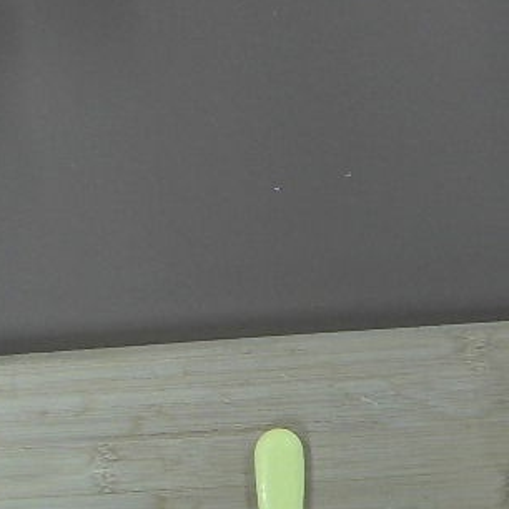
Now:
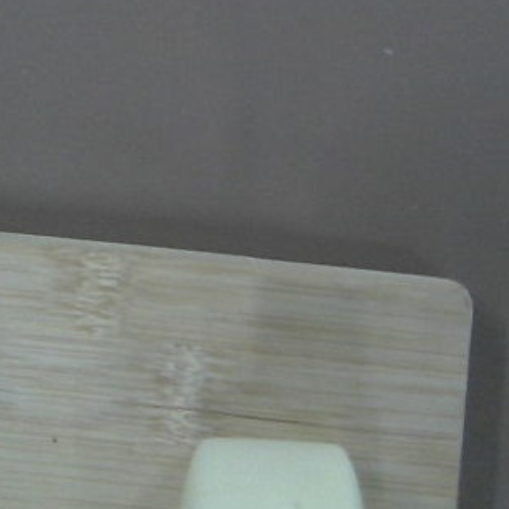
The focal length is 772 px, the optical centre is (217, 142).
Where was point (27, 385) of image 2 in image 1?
[450, 401]
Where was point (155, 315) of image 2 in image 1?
[505, 356]
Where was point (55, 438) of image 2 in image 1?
[468, 425]
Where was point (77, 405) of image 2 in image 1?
[476, 407]
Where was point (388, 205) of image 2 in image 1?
out of view
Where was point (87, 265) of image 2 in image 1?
[468, 337]
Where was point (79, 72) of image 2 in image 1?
[427, 238]
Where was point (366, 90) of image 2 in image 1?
out of view
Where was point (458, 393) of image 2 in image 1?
out of view
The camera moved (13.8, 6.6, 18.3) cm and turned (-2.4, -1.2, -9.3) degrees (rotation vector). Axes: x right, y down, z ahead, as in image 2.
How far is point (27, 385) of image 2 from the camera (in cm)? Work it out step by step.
Match in image 1: (450, 401)
Lens distortion: small
Without the rotation = (450, 401) rotated by (2.4, 1.2, 9.3) degrees = (422, 402)
Shift in x = 422 - 27 = 395 px
Pixels from centre = 422 - 217 = 205 px
Depth = (focal length × move right - pixels from centre × move ahead) / shift = (772 × 13.8 - 205 × 18.3) / 395 = (10653.6 - 3751.5) / 395 = 6902.1 / 395 = 17.5 cm
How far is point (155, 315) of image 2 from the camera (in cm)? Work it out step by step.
Match in image 1: (505, 356)
Lens distortion: small
Without the rotation = (505, 356) rotated by (2.4, 1.2, 9.3) degrees = (484, 368)
Shift in x = 484 - 155 = 329 px
Pixels from centre = 484 - 217 = 267 px
Depth = (focal length × move right - pixels from centre × move ahead) / shift = (772 × 13.8 - 267 × 18.3) / 329 = (10653.6 - 4886.1) / 329 = 5767.5 / 329 = 17.5 cm
